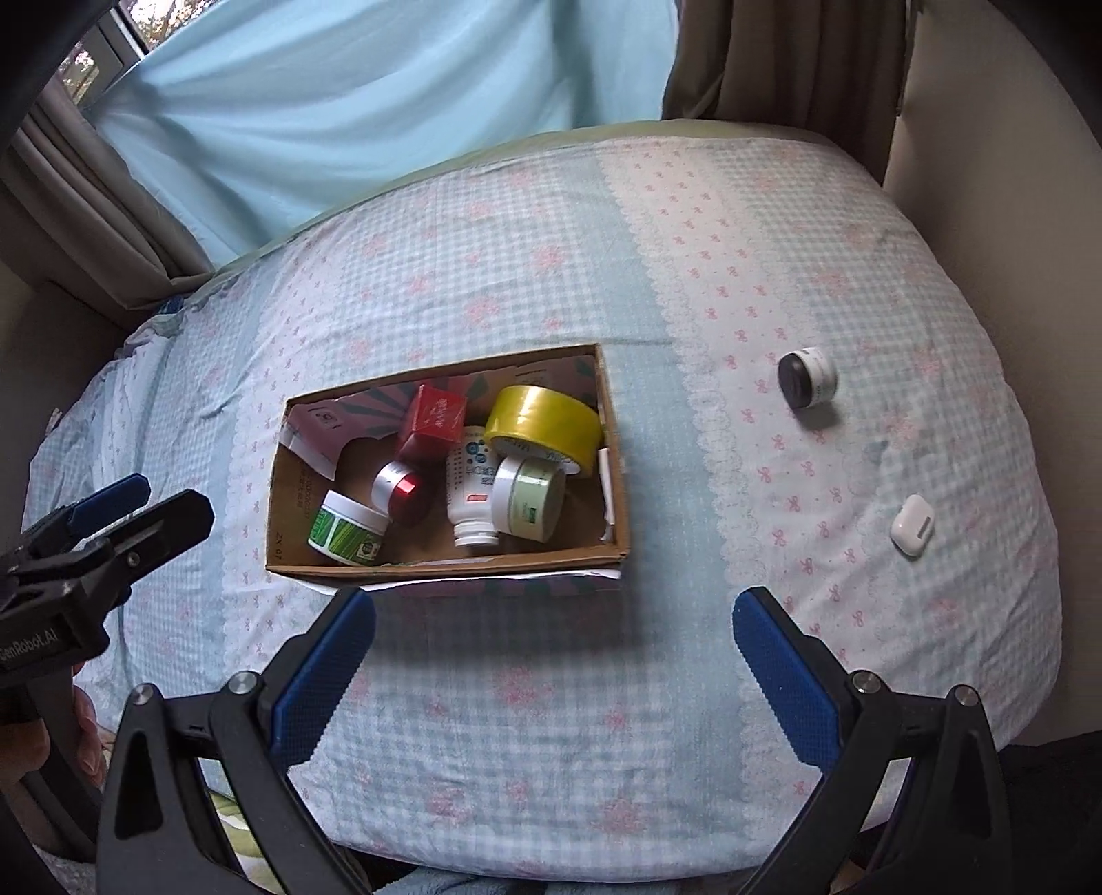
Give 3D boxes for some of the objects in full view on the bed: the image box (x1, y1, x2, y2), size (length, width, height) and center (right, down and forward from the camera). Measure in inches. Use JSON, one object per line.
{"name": "white jar black lid", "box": [778, 347, 838, 410], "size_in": [2.0, 1.8, 1.8], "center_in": [9.5, -2.5, 13.5]}

